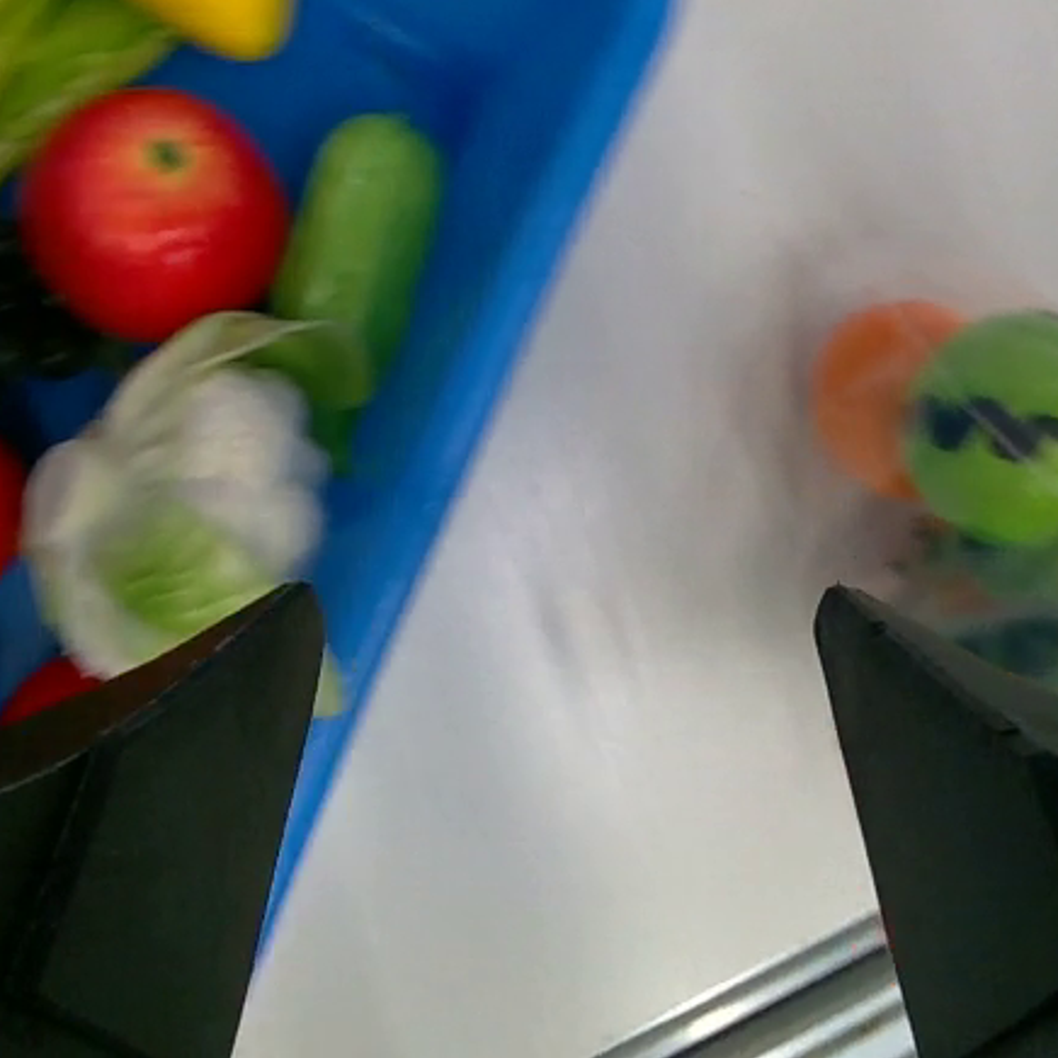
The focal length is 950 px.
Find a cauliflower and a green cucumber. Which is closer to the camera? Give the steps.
Cauliflower: at (175, 515), depth ≈ 26.4 cm
Green cucumber: at (355, 248), depth ≈ 32.8 cm
Depths: 26.4 < 32.8
Closer: cauliflower
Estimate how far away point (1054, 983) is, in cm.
7.8
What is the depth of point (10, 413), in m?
0.335
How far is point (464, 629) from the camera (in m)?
0.400
